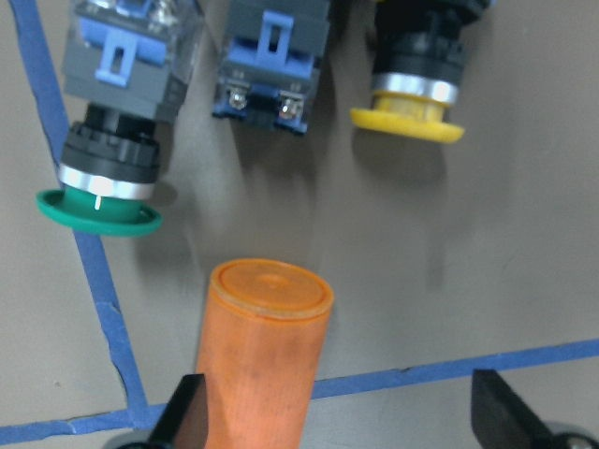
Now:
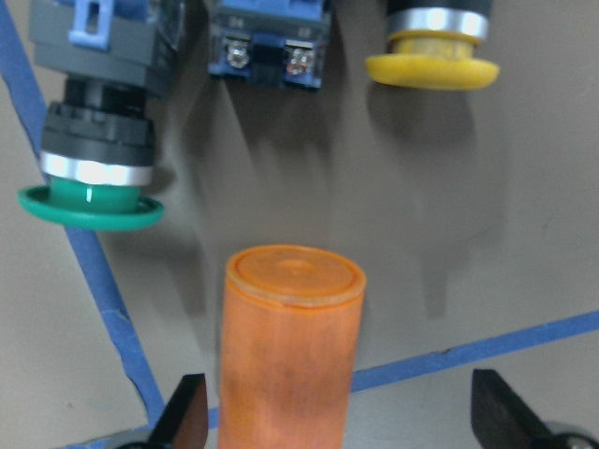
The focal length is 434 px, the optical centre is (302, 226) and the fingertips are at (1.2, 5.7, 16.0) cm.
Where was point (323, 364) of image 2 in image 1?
[287, 370]
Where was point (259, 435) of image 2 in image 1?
[224, 427]
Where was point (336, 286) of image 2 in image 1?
[306, 302]
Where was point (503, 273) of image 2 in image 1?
[463, 304]
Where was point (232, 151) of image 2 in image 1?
[228, 175]
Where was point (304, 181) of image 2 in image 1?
[290, 206]
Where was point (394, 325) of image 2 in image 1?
[359, 342]
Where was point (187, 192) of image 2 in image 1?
[184, 206]
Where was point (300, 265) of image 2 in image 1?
[277, 280]
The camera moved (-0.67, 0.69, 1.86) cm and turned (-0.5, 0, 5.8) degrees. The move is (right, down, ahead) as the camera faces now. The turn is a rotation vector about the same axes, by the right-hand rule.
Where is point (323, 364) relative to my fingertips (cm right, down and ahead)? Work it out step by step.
In image 1: (287, 370)
Lens distortion: small
Corrected for the turn = (287, 370) rotated by (0.5, 0, -5.8) degrees = (301, 367)
Disparity in x = 301 - 323 = -22 px
Pixels from centre = 301 - 302 = -1 px
Depth = (focal length * move right - pixels from centre * move ahead) / disparity = (434 * (-0.67) - (-1) * 1.86) / (-22) = (-290.78 - (-1.86)) / (-22) = -288.92 / (-22) = 13.1 cm
Right of the camera = (x - centre x) * depth / focal length = (323 - 302) * 13.1 / 434 = 0.6 cm
Down from the camera = (y - centre y) * depth / focal length = (364 - 226) * 13.1 / 434 = 4.2 cm
Offset = (right, down, depth) - fingertips = (0.6, 4.2, 13.1) - (1.2, 5.7, 16.0) = (-0.6, -1.5, -2.9) cm
Between the fingers? no
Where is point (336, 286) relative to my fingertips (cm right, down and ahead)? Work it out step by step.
In image 1: (306, 302)
Lens distortion: small
Corrected for the turn = (306, 302) rotated by (0.5, 0, -5.8) degrees = (313, 297)
Disparity in x = 313 - 336 = -23 px
Pixels from centre = 313 - 302 = 11 px
Depth = (focal length * move right - pixels from centre * move ahead) / disparity = (434 * (-0.67) - 11 * 1.86) / (-23) = (-290.78 - 20.46) / (-23) = -311.24 / (-23) = 13.5 cm
Right of the camera = (x - centre x) * depth / focal length = (336 - 302) * 13.5 / 434 = 1.1 cm
Down from the camera = (y - centre y) * depth / focal length = (286 - 226) * 13.5 / 434 = 1.9 cm
Offset = (right, down, depth) - fingertips = (1.1, 1.9, 13.5) - (1.2, 5.7, 16.0) = (-0.1, -3.8, -2.5) cm
Between the fingers? no
